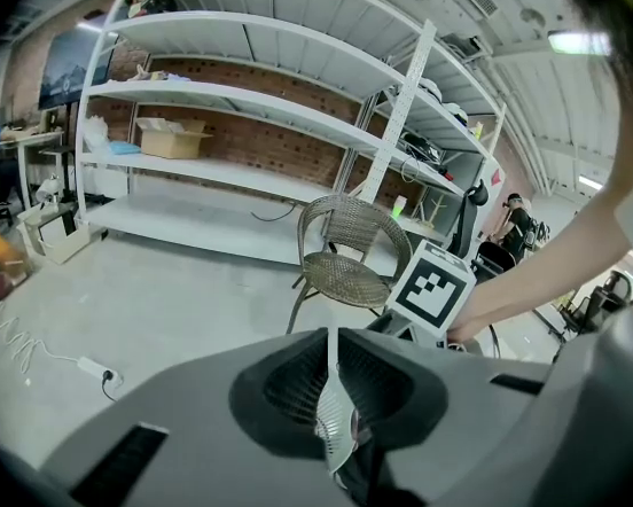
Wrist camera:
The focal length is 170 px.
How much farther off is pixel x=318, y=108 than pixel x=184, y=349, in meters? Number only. 0.587
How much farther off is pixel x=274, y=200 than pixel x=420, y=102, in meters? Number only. 0.780
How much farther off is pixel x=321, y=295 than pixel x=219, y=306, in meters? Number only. 0.310
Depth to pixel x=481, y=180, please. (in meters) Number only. 0.886
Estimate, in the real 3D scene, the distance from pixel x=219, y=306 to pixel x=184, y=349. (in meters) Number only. 0.289
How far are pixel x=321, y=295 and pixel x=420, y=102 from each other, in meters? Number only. 1.452
